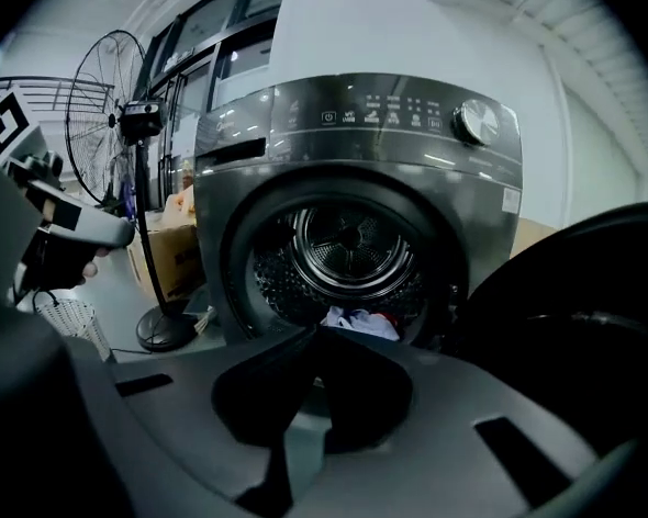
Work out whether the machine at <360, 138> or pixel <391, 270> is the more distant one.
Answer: pixel <391, 270>
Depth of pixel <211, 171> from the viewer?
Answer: roughly 0.244 m
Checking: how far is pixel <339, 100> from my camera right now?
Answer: roughly 0.159 m
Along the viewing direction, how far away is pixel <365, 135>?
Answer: roughly 0.169 m
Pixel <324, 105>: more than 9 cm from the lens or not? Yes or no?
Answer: yes
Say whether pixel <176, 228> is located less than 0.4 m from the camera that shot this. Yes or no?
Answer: no
